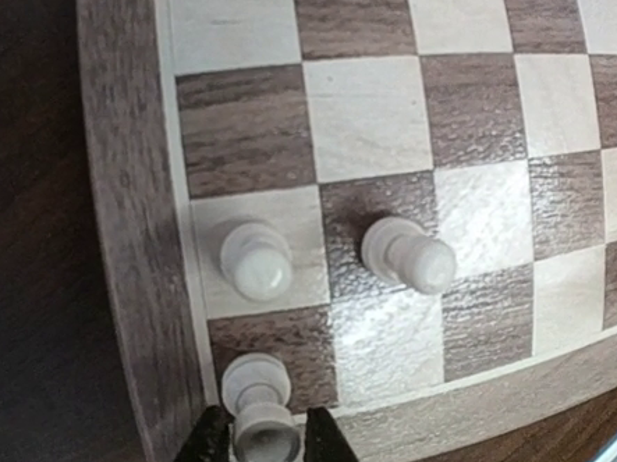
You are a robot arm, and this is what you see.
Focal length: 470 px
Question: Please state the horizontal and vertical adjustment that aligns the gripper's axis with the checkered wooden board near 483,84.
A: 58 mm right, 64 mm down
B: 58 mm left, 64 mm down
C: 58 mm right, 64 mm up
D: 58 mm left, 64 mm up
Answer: C

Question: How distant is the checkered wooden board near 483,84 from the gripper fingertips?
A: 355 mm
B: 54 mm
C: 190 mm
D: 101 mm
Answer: D

